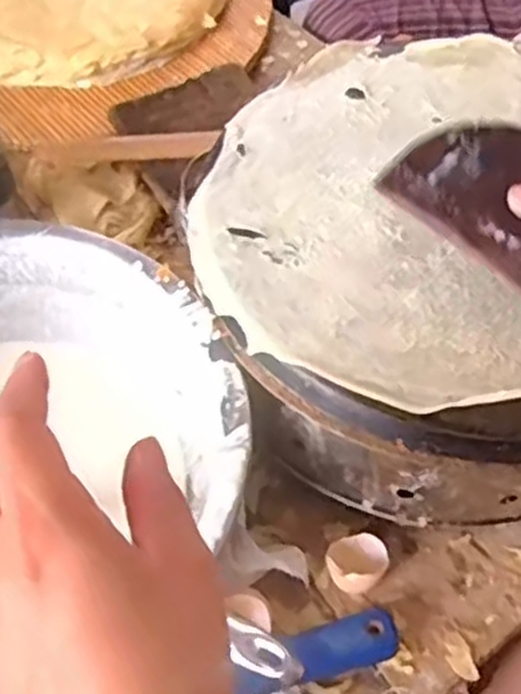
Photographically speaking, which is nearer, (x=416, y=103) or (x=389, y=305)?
(x=389, y=305)

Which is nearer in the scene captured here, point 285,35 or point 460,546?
point 460,546

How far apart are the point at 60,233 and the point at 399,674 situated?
0.387 meters

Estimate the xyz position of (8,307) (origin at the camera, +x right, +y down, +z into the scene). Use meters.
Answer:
(-0.198, -0.031, 0.648)

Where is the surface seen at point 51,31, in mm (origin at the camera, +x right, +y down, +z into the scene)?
(-216, -325, 861)

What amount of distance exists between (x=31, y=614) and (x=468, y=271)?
38.0 centimetres

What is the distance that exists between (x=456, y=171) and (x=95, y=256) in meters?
0.263

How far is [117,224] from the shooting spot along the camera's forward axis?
0.750 meters

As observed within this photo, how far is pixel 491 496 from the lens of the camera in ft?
1.740

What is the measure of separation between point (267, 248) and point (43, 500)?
0.340 meters

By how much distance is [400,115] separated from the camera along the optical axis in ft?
2.011

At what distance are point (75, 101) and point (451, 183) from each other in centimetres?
46.2

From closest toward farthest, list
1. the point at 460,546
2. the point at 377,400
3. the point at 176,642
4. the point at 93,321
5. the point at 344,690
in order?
1. the point at 176,642
2. the point at 377,400
3. the point at 344,690
4. the point at 460,546
5. the point at 93,321

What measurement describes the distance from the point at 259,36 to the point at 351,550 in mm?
594

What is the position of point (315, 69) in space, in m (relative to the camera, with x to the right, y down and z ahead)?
(0.043, -0.216, 0.652)

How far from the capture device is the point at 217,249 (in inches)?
21.44

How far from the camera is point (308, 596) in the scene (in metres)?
0.563

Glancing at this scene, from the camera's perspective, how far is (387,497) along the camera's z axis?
552 mm

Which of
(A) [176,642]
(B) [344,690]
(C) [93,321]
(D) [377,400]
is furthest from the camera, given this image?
(C) [93,321]

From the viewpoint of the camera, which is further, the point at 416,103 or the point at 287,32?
the point at 287,32

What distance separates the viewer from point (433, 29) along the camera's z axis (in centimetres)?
93.1

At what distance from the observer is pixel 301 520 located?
59.6 centimetres

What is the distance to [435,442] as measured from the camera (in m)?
0.475
